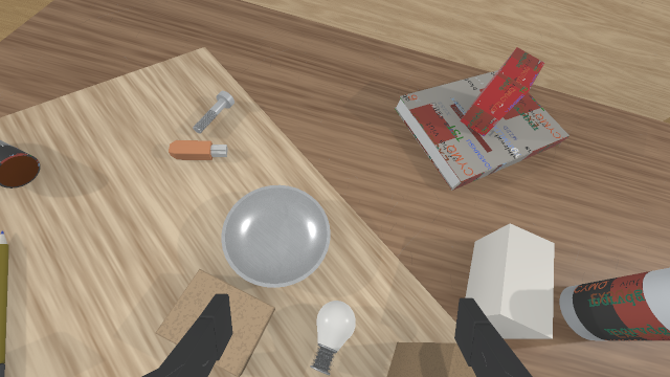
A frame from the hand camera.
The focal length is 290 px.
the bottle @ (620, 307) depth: 9.3 inches.
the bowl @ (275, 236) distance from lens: 10.7 inches.
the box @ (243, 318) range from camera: 8.7 inches.
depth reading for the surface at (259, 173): 12.0 inches.
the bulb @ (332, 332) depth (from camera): 8.6 inches.
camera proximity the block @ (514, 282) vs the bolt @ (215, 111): The block.
